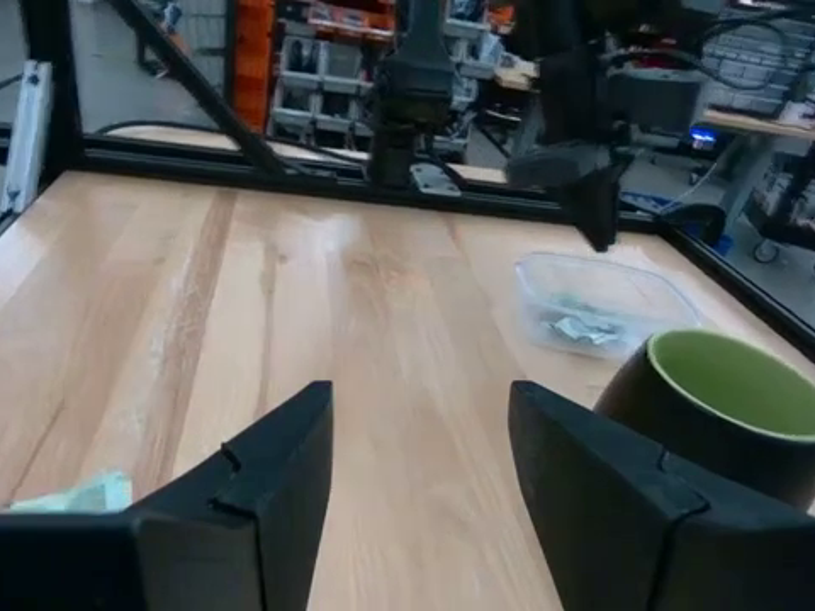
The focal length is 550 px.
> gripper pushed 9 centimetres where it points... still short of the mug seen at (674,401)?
yes
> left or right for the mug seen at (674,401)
right
